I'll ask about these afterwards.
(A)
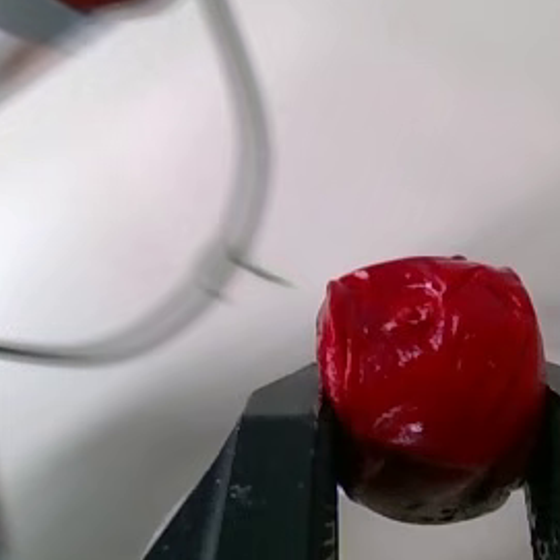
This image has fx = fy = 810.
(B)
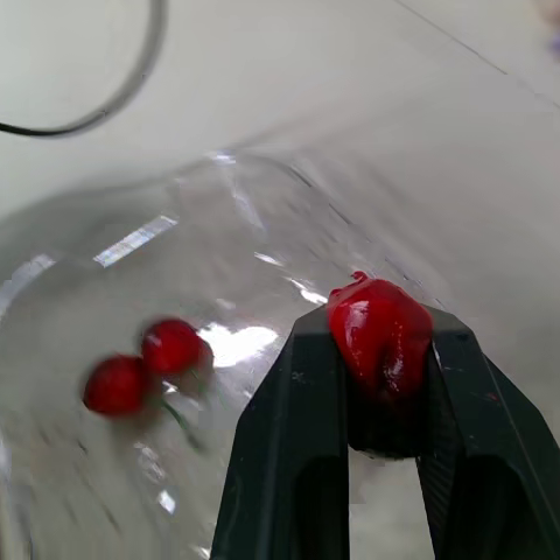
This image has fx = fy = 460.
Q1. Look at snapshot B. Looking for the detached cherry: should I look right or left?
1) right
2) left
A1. 2

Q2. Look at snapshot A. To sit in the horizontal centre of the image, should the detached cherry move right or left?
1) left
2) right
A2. 1

